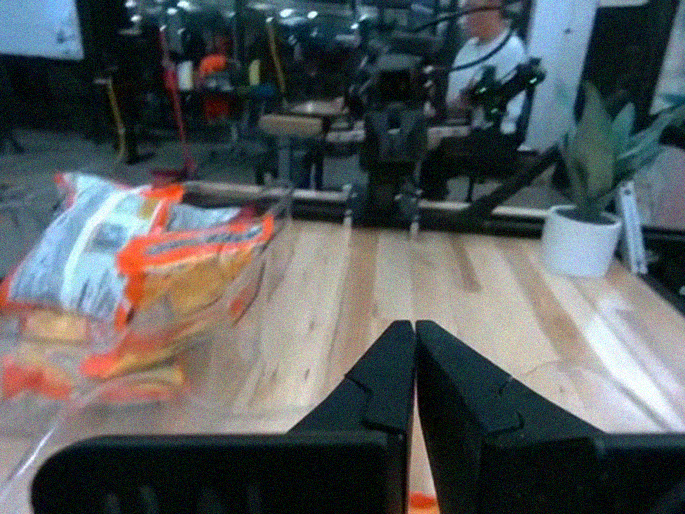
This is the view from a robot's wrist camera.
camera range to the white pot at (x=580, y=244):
606 millimetres.
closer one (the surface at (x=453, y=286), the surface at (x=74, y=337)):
The surface at (x=74, y=337).
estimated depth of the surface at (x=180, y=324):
315 millimetres.
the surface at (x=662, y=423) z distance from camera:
354 millimetres.
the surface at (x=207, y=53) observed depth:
4349 millimetres.
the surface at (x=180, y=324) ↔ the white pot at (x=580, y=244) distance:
523 millimetres.
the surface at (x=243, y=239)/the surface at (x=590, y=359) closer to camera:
The surface at (x=243, y=239).
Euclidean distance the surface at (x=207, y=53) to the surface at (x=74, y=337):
4566 millimetres.
